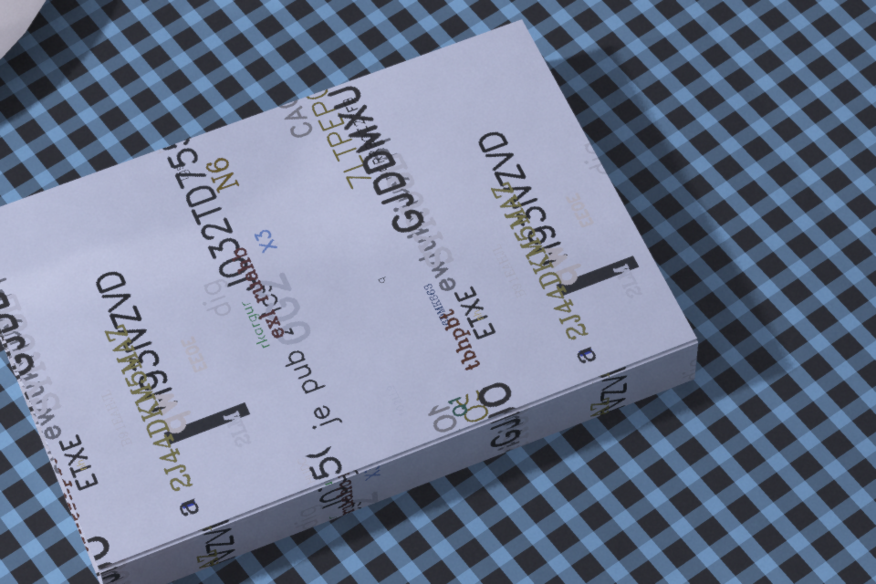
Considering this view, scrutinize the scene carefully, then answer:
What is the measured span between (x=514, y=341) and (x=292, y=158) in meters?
0.10

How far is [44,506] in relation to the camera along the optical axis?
910mm

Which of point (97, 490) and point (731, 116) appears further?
point (731, 116)

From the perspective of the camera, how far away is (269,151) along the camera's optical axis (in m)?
0.95

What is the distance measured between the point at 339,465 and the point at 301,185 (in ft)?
0.33

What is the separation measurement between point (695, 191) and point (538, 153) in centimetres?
5.5

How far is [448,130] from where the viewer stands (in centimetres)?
94.9

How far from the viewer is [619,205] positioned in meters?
0.93

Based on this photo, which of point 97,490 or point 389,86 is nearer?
point 97,490

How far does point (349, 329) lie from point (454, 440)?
4.8 cm

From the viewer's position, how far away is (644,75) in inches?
38.85

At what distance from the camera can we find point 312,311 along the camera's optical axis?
3.005ft

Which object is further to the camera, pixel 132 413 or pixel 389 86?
pixel 389 86

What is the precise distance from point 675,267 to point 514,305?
0.203 ft

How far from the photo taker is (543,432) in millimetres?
915

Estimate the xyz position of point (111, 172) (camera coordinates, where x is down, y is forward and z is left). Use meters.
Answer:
(-0.037, 0.944, 0.101)

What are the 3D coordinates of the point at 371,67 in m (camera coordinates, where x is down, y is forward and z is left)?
(-0.073, 0.991, 0.022)

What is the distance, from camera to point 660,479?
2.984 feet

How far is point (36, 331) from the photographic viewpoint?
91.5cm

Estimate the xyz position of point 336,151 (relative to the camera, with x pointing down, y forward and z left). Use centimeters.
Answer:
(-4.4, 94.6, 3.2)

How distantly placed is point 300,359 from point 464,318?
5.1cm
